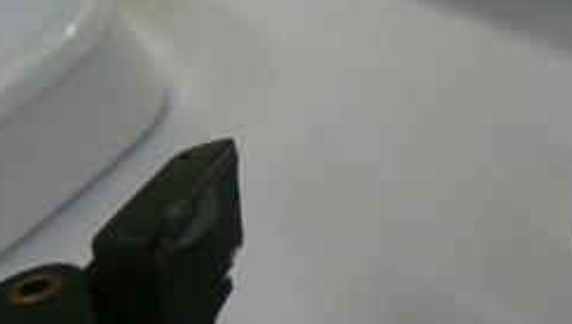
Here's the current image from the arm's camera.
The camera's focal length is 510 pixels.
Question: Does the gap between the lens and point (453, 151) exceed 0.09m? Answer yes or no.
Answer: yes

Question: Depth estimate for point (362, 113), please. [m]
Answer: Its depth is about 0.204m.

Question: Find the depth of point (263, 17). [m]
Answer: That's 0.243m.

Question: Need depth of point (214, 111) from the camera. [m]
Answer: Estimated at 0.223m.

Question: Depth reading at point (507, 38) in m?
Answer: Roughly 0.202m from the viewpoint.

